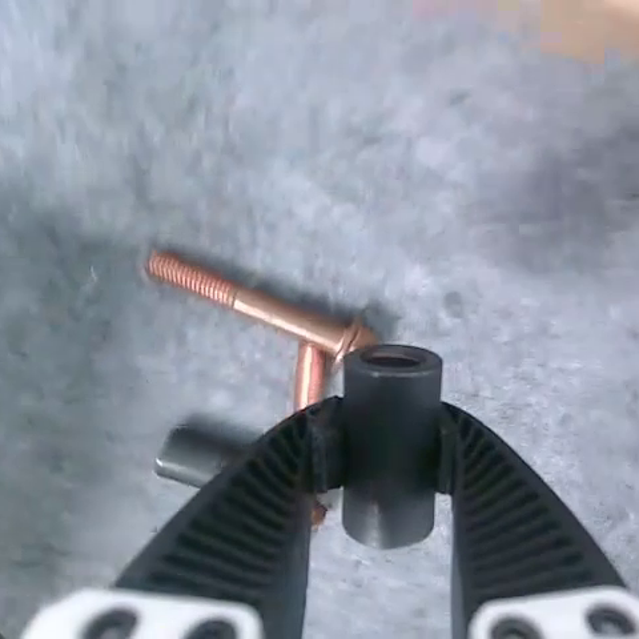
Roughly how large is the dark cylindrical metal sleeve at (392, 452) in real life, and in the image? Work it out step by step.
True span ≈ 4.1 cm
Opposite edges: (392, 345), (392, 547)
Span in pixels = 547 − 345 = 202 px
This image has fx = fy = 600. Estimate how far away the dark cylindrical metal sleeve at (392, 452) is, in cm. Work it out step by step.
Distance from the camera = focal length × true span / span in pixels = 600 × 4.1 / 202 = 12.2 cm
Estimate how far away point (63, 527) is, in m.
0.23
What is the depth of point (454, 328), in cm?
20.1
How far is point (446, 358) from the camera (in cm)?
20.5
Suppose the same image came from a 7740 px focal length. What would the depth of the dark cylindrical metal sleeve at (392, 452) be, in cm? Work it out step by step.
Distance from the camera = focal length × true span / span in pixels = 7740 × 4.1 / 202 = 157.1 cm
